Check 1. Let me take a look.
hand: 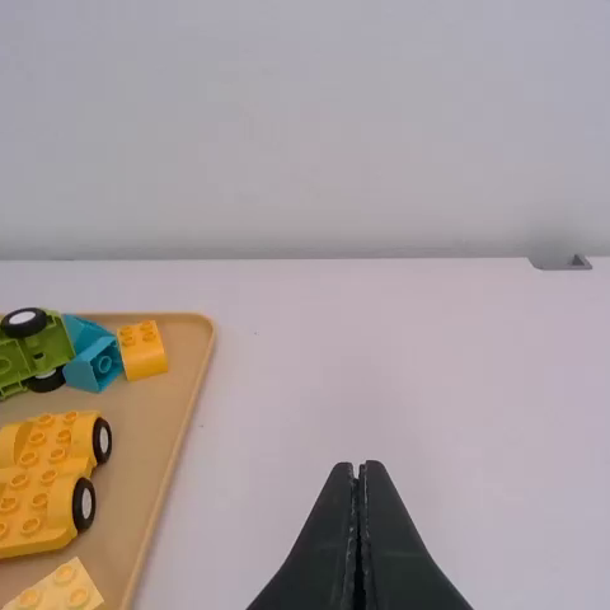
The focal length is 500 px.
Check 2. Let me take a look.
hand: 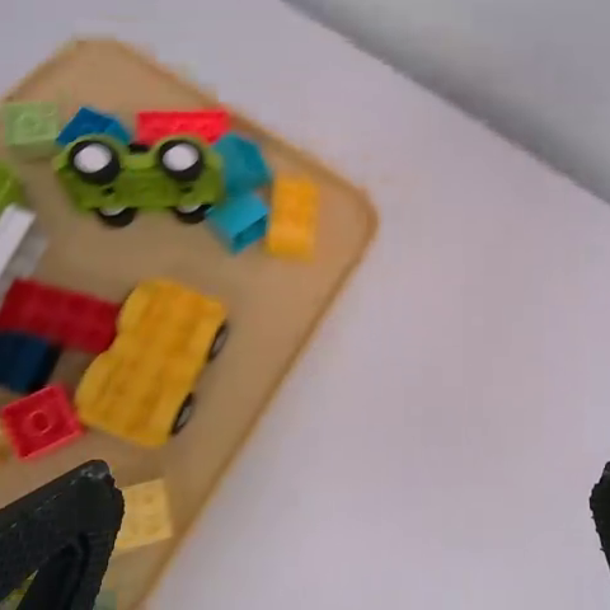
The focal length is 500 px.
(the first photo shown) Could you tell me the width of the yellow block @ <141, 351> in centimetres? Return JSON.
{"value_cm": 3.1}
